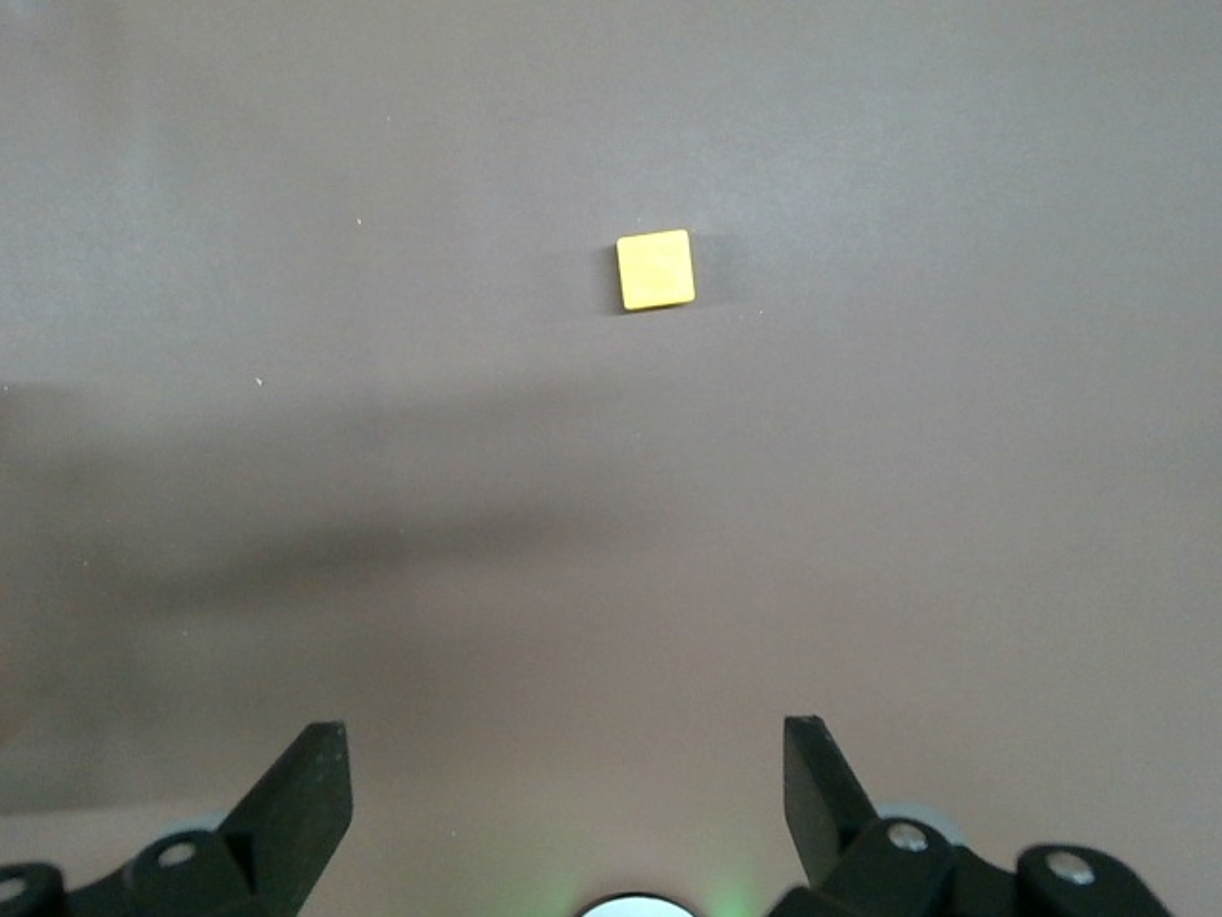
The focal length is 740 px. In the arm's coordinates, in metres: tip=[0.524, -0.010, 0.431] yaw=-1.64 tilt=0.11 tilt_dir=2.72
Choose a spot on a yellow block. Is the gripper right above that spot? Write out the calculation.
Yellow block: pixel (655, 258)
Going straight down, the gripper lands at: (617, 415)
Gap right in the picture: about 0.028 m
Gap up in the picture: about 0.118 m
Picture right, in the arm's axes = (cos(yaw), sin(yaw)) = (cos(-1.64), sin(-1.64)) = (-0.069, -0.998)
Picture up, in the arm's axes = (-sin(yaw), cos(yaw)) = (0.998, -0.069)
Move = gap right * picture right + gap up * picture up = 0.028 * (-0.069, -0.998) + 0.118 * (0.998, -0.069) = (0.116, -0.036) m
Target = tip + move = (0.524, -0.010) + (0.116, -0.036) = (0.640, -0.046) m
Length of the move = sqrt(0.116^2 + (-0.036)^2) = 0.121 m
Lined up (within 0.02 m)? 0.121 >= 0.02, so no
